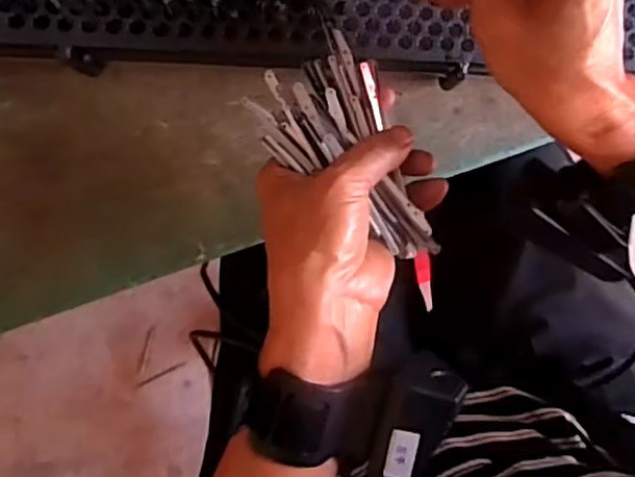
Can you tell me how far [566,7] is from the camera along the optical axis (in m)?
0.244

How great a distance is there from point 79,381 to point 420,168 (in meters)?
0.804

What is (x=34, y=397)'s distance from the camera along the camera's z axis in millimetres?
1028

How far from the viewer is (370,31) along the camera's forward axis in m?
0.357

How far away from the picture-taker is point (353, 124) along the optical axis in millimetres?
340

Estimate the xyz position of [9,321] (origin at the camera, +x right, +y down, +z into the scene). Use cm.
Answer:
(-17.7, 4.4, 43.5)

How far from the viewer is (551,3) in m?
0.248

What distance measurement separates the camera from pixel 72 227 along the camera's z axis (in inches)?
16.73

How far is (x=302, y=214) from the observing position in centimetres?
30.8

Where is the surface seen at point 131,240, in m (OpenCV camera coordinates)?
(-0.109, -0.002, 0.429)

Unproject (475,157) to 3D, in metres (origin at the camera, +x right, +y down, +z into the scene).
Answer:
(0.104, -0.053, 0.428)

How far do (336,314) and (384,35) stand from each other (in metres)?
0.155

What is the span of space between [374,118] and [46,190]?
21.0 centimetres

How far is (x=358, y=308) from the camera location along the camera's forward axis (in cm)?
31.4

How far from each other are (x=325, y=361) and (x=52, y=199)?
8.44 inches

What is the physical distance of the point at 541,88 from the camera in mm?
268

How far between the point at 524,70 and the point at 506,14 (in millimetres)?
25
